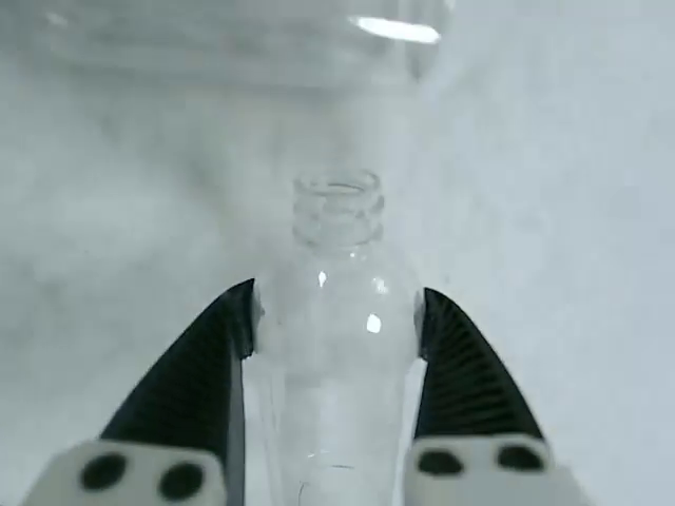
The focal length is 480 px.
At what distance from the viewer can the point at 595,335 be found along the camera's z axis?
187mm

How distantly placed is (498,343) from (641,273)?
2.37 inches

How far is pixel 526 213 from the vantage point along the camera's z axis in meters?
0.17

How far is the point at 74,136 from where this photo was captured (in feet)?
0.46

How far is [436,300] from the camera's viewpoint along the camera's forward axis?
131 mm

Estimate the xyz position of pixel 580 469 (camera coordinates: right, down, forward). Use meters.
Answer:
(0.109, 0.097, 0.209)

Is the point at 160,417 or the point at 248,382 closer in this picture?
the point at 160,417

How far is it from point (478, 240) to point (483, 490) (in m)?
0.11

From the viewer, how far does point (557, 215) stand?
17.0 centimetres

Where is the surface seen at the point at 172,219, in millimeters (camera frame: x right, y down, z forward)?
(-50, -9, 152)

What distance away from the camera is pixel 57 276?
0.504 feet

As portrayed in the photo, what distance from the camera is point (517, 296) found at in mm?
177

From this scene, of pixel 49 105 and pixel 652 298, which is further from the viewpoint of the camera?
pixel 652 298

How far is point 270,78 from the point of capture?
14.3cm

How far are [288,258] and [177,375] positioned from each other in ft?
0.22

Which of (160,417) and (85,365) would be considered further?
(85,365)

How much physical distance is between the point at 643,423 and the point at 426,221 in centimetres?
13.9

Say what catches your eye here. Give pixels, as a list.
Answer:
- bottle [334, 315]
